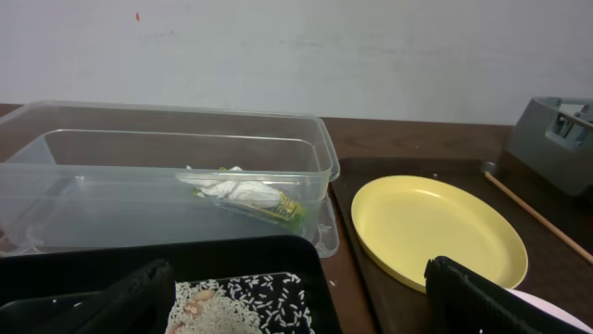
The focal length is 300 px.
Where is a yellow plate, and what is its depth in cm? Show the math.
Location: (421, 221)
Edges: (358, 234), (517, 234)
Size in the image = 517 - 358 = 159 px
Real size ~ 17.5 cm
Depth = focal length * real size / size in the image = 300 * 17.5 / 159 = 33.0 cm
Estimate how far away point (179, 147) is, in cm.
36.5
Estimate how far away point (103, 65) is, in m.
0.519
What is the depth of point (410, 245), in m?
0.326
